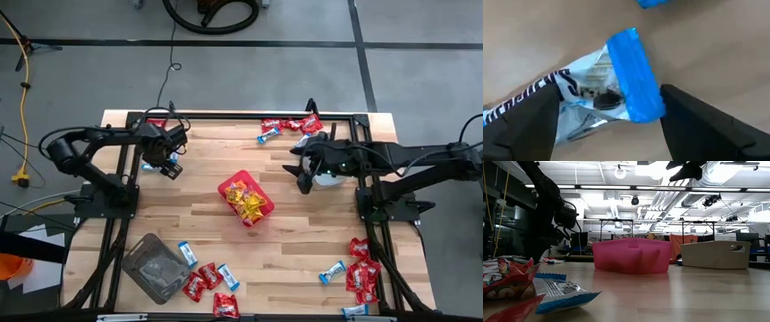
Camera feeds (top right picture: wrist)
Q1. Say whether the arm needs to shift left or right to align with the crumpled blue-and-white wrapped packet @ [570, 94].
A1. left

